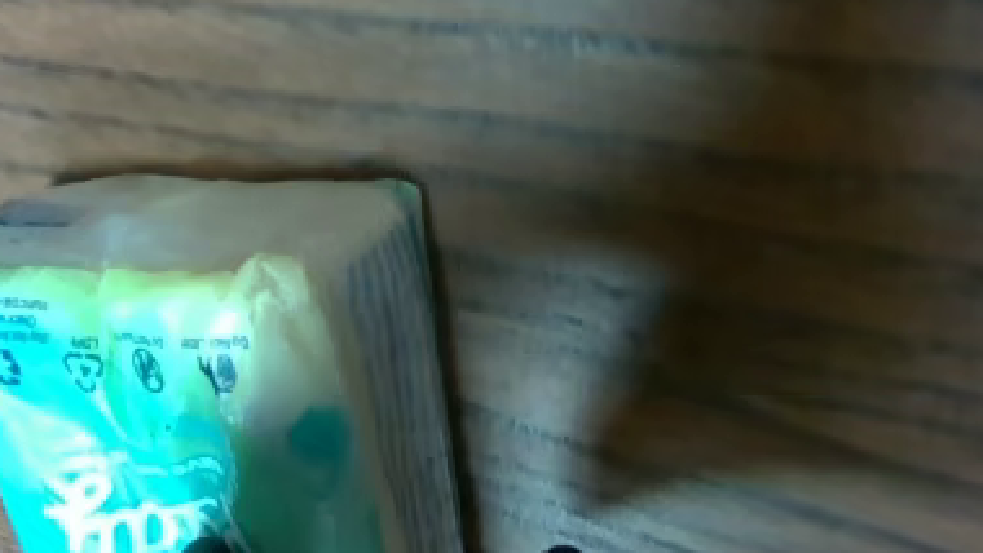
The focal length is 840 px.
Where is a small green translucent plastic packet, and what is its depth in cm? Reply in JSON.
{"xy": [184, 321], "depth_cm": 7.9}
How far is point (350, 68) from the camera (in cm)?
8.8
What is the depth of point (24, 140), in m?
0.106
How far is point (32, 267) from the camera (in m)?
0.086
